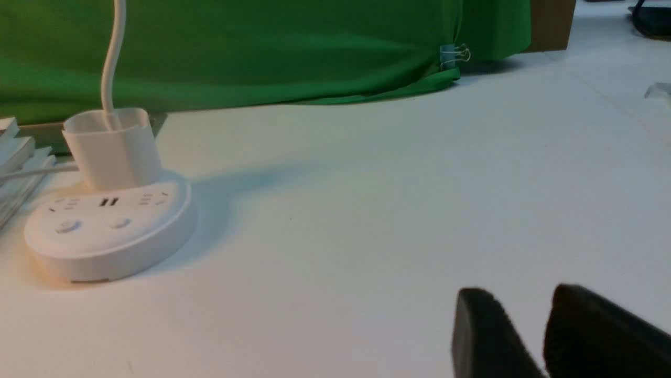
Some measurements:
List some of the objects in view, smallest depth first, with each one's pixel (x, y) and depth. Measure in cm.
white power strip: [89, 235], 36.8 cm
white power adapter: [131, 213], 38.9 cm
green cloth: [176, 55], 60.1 cm
green cloth: [491, 30], 68.2 cm
brown cardboard box: [552, 20], 75.4 cm
black object: [652, 22], 84.7 cm

